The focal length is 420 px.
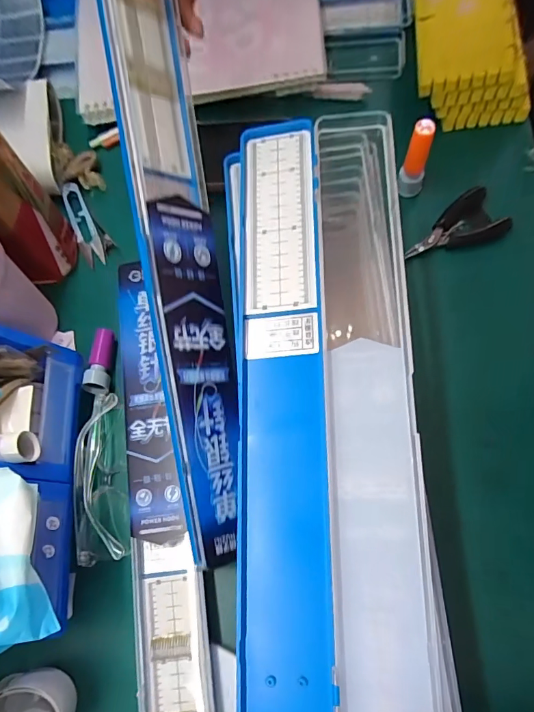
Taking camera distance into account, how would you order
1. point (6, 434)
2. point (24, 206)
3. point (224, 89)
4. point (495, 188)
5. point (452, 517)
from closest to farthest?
1. point (6, 434)
2. point (452, 517)
3. point (24, 206)
4. point (495, 188)
5. point (224, 89)

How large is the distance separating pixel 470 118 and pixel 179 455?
17.06 inches

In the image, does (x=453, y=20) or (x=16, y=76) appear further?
(x=16, y=76)

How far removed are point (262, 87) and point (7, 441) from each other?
0.426 metres

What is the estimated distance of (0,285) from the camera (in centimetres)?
36.2

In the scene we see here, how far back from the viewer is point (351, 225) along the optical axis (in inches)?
16.95

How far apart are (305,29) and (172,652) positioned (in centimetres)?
61.1

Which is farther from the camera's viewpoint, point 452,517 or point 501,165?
point 501,165

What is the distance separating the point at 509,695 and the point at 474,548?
0.117 meters

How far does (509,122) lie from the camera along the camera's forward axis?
500 millimetres

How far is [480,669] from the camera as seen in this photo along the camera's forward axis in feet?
0.923

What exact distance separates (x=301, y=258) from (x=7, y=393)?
249 mm

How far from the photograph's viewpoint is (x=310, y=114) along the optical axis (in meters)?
0.539

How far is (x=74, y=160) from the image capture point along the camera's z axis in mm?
510

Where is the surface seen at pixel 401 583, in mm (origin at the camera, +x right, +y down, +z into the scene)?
(77, 133, 211)

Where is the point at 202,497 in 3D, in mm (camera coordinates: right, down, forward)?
(-48, 110, 289)

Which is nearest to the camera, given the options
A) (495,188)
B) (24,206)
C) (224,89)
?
(24,206)

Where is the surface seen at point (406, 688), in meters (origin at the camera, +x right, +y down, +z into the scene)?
(0.075, 0.177, 0.180)

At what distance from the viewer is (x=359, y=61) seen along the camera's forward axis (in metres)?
0.546

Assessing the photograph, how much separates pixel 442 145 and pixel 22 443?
47.9cm

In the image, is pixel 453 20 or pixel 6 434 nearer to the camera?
pixel 6 434

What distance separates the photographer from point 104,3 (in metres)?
0.342

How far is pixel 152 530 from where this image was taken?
0.302 m
